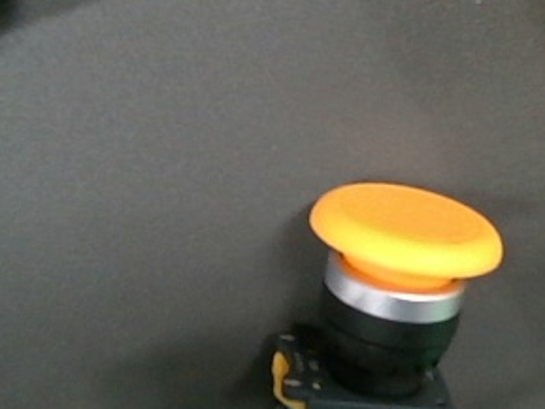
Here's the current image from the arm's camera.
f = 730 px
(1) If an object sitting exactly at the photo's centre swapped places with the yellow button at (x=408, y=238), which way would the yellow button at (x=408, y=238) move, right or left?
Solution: Left
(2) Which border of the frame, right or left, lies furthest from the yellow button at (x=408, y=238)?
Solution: Left
